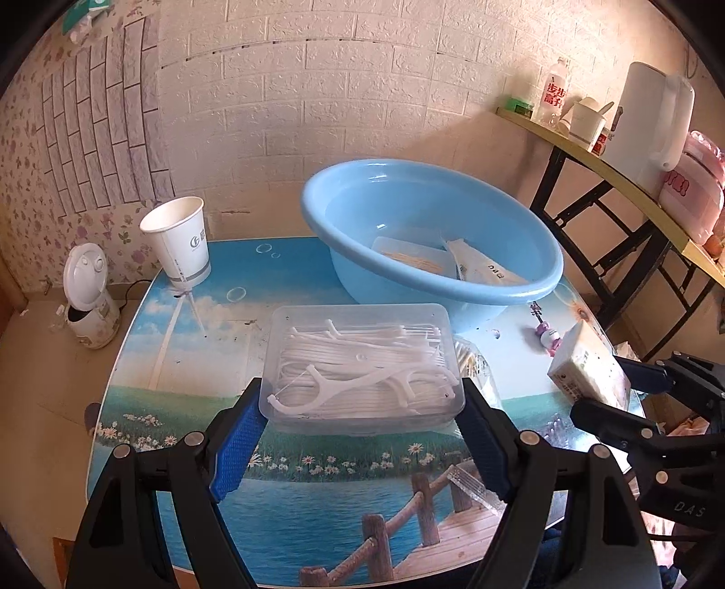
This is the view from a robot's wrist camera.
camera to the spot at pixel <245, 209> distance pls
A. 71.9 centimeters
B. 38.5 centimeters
A. 71.9 centimeters
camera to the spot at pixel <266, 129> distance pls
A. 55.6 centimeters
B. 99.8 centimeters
A. 55.6 centimeters
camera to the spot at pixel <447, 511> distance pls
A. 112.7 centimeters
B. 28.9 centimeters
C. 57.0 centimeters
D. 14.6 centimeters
D. 14.6 centimeters
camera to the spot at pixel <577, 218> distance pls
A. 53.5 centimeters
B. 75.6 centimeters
A. 53.5 centimeters
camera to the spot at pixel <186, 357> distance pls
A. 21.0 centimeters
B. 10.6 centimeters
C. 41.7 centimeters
A. 21.0 centimeters
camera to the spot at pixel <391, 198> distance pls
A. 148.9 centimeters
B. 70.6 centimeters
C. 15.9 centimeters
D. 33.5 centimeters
D. 33.5 centimeters
